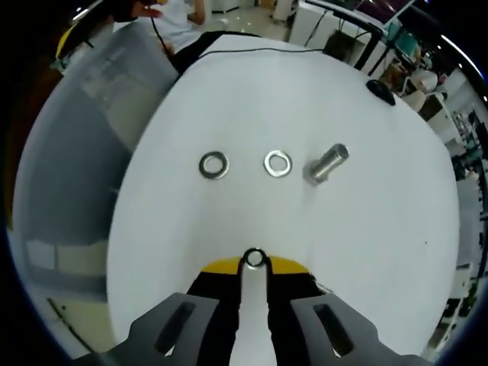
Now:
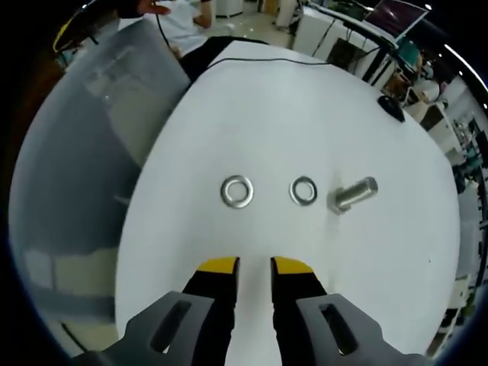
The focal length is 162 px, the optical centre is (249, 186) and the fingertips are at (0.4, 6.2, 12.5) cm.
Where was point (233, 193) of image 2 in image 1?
[210, 167]
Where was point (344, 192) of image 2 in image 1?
[319, 163]
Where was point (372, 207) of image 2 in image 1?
[351, 179]
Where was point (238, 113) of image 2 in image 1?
[220, 99]
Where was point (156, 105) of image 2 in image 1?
[147, 98]
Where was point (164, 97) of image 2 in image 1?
[155, 91]
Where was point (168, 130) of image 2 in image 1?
[157, 119]
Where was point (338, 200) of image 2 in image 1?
[313, 171]
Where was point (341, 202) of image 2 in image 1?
[317, 173]
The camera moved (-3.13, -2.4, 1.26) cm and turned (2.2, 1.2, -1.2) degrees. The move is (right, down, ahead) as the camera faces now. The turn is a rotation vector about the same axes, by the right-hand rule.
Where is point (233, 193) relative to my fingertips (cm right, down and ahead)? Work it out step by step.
Match in image 1: (210, 167)
Lens distortion: small
With the camera's turn undone = (210, 167) rotated by (-2.2, -1.2, 1.2) degrees = (207, 172)
Shift in x = 207 − 233 = -26 px
Pixels from centre = 207 − 249 = -42 px
Depth = (focal length × move right − pixels from centre × move ahead) ÷ shift = (162 × (-3.13) − (-42) × 1.26) ÷ (-26) = (-507.06 − (-52.92)) ÷ (-26) = -454.14 ÷ (-26) = 17.5 cm
Right of the camera = (x − centre x) × depth ÷ focal length = (233 − 249) × 17.5 ÷ 162 = -1.7 cm
Down from the camera = (y − centre y) × depth ÷ focal length = (193 − 186) × 17.5 ÷ 162 = 0.8 cm
From the fingertips = (right, down, depth) − fingertips = (-1.7, 0.8, 17.5) − (0.4, 6.2, 12.5) = (-2.1, -5.4, 5.0) cm
If I closed now, would that point be between the fingertips? no
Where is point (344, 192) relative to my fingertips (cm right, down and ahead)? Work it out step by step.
Match in image 1: (319, 163)
Lens distortion: too large to triangulate
Depth by eye ≈ 15.5 cm
Right of the camera ≈ 10.3 cm
Down from the camera ≈ 0.6 cm
From the fingertips = (right, down, depth) − fingertips = (10.3, 0.6, 15.5) − (0.4, 6.2, 12.5) = (9.9, -5.6, 3.0) cm
If I closed now, would that point be between the fingertips? no
